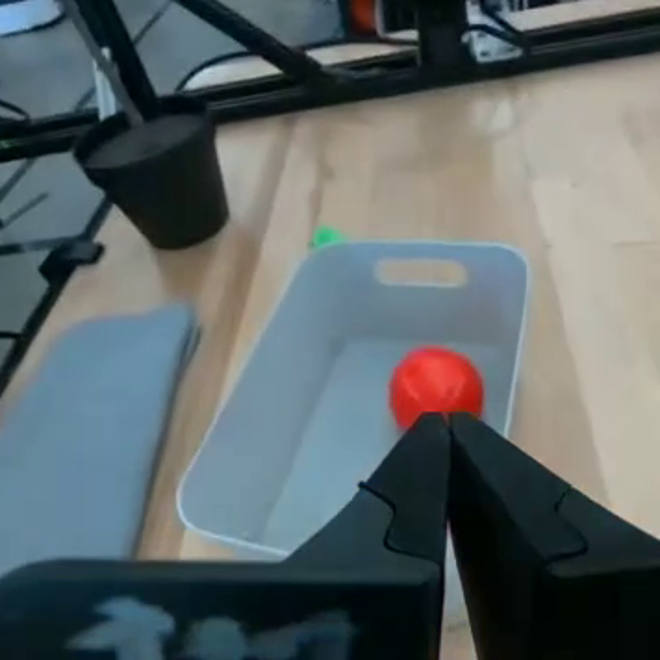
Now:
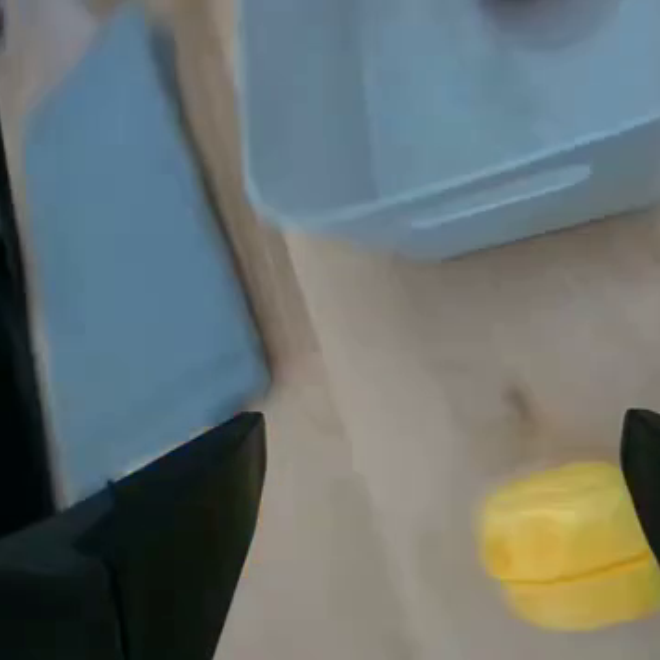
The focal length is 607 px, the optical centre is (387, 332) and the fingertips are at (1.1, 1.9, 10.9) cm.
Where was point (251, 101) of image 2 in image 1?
[217, 427]
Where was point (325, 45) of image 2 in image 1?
[291, 405]
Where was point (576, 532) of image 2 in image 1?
out of view
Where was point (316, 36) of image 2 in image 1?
[288, 396]
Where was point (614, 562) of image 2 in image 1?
out of view
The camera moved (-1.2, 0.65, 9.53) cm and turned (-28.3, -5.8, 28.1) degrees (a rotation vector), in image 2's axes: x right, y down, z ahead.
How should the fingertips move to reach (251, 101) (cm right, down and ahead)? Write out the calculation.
Match in image 1: (217, 427)
Lens distortion: small
Corrected for the turn = (217, 427) rotated by (28.3, 5.8, -28.1) degrees = (269, 188)
Shift in y = 188 - 101 = 87 px
Pixels from centre = 188 - 332 = -144 px
Depth = (focal length * move down - pixels from centre * move ahead) / shift = (607 * 0.65 - (-144) * 9.53) / 87 = (394.55 - (-1372.32)) / 87 = 1766.87 / 87 = 20.3 cm
Right of the camera = (x - centre x) * depth / focal length = (251 - 387) * 20.3 / 607 = -4.5 cm
Down from the camera = (y - centre y) * depth / focal length = (101 - 332) * 20.3 / 607 = -7.7 cm
Offset = (right, down, depth) - fingertips = (-4.5, -7.7, 20.3) - (1.1, 1.9, 10.9) = (-5.6, -9.6, 9.4) cm
Between the fingers? no
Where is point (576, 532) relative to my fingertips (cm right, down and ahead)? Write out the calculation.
Match in image 1: out of view, so can't triangulate
Depth ~ 18.0 cm
Right of the camera = (x - centre x) * depth / focal length = (576 - 387) * 18.0 / 607 = 5.6 cm
Down from the camera = (y - centre y) * depth / focal length = (532 - 332) * 18.0 / 607 = 5.9 cm
Offset = (right, down, depth) - fingertips = (5.6, 5.9, 18.0) - (1.1, 1.9, 10.9) = (4.5, 4.0, 7.1) cm
Between the fingers? no
